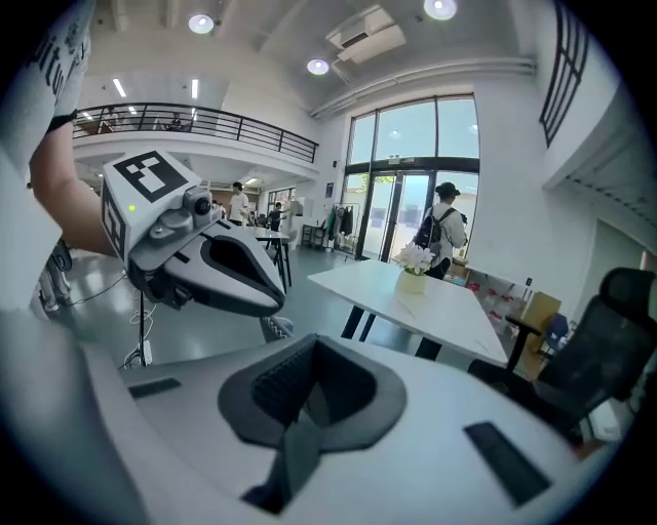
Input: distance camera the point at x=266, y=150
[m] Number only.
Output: 3.548
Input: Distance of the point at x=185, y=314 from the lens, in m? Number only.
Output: 1.189
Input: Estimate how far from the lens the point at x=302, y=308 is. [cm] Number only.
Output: 172.1
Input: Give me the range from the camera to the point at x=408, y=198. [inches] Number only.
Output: 122.4
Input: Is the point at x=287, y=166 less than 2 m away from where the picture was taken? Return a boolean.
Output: False
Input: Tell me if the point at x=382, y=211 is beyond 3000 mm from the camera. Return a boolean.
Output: True
